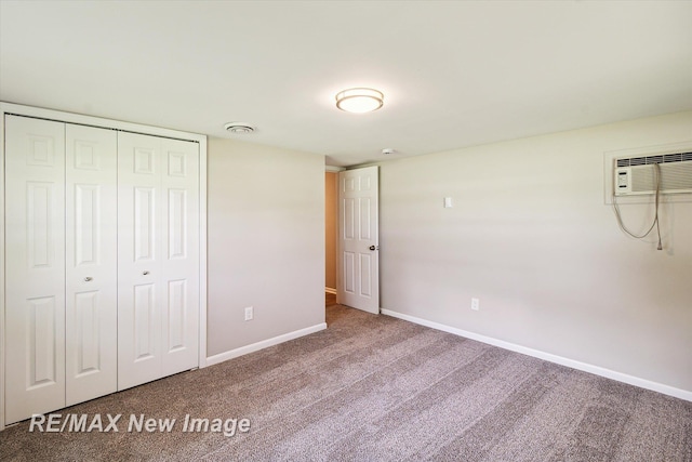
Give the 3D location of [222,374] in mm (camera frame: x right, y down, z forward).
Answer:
(-1067, 1240, 2803)

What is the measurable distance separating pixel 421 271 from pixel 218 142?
8.83 ft

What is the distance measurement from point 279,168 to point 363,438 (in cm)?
257

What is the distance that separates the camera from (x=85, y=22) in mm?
1261

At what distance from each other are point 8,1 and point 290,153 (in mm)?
2481

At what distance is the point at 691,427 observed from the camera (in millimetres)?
2086

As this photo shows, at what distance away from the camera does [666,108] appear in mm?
2291

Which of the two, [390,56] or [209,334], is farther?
[209,334]

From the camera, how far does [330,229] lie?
229 inches

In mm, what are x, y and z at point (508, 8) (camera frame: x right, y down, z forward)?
(596, -816, 1190)

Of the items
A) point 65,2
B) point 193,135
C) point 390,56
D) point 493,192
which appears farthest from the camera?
point 493,192

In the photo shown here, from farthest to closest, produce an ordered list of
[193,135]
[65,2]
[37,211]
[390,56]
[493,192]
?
[493,192] → [193,135] → [37,211] → [390,56] → [65,2]

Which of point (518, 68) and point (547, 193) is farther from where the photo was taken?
point (547, 193)

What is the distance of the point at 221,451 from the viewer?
1.88 metres

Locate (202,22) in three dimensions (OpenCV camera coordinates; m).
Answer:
(-0.56, -0.81, 1.27)

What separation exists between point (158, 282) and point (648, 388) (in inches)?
158

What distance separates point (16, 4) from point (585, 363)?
414 centimetres

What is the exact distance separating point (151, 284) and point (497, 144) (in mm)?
3480

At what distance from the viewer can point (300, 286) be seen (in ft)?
12.2

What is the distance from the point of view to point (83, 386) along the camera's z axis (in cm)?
239

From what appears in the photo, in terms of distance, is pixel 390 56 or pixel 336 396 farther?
pixel 336 396

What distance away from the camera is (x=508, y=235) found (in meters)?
3.29

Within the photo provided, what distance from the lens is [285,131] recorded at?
281 cm
